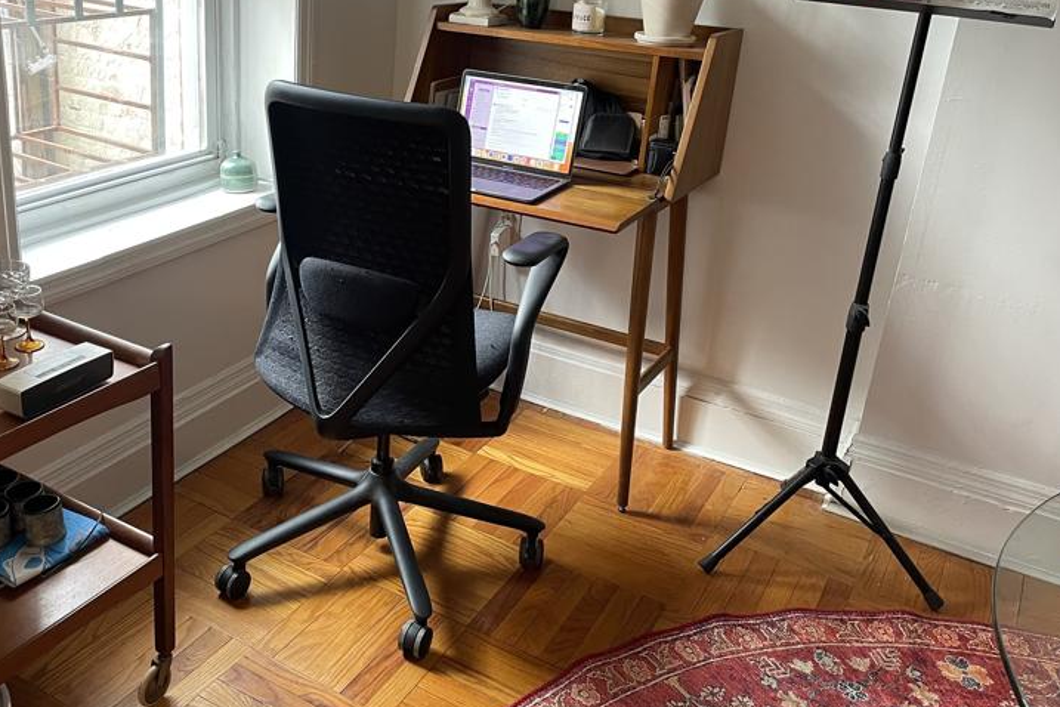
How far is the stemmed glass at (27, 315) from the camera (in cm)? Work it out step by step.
Opposite edges: (29, 283), (30, 355)
True span ~ 11.2 cm
Span in the image = sqrt((30 - 29)**2 + (355 - 283)**2) = 72 px
Focal length ~ 1060 px
Distance = focal length * true span / span in the image = 1060 * 11.2 / 72 = 164.9 cm
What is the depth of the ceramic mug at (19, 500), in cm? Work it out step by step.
Opposite edges: (39, 482), (12, 529)
True span ~ 9.0 cm
Span in the image = sqrt((39 - 12)**2 + (529 - 482)**2) = 54 px
Distance = focal length * true span / span in the image = 1060 * 9.0 / 54 = 176.7 cm
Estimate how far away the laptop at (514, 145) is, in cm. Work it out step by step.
Opposite edges: (522, 78), (522, 203)
True span ~ 30.1 cm
Span in the image = 203 - 78 = 125 px
Distance = focal length * true span / span in the image = 1060 * 30.1 / 125 = 255.2 cm
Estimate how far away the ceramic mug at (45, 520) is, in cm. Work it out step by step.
Opposite edges: (41, 491), (41, 548)
True span ~ 9.2 cm
Span in the image = 548 - 491 = 57 px
Distance = focal length * true span / span in the image = 1060 * 9.2 / 57 = 171.1 cm
